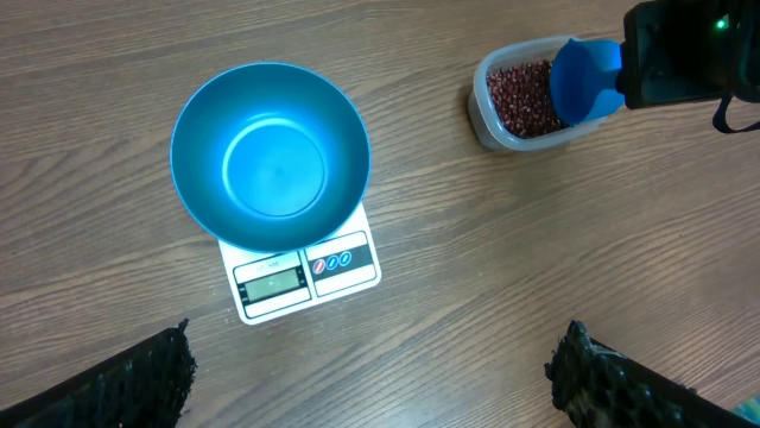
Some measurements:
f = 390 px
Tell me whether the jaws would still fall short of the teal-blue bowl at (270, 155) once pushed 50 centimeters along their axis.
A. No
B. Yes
A.
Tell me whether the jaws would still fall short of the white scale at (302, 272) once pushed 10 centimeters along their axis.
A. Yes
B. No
A.
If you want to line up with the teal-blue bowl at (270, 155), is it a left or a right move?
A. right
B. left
B.
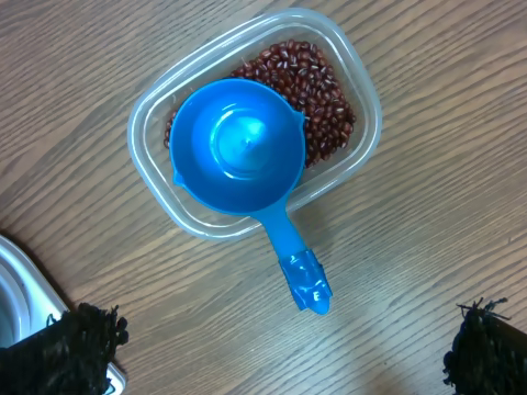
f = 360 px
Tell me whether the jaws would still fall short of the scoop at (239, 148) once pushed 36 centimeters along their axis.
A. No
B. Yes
A.
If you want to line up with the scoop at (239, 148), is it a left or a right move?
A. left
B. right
A.
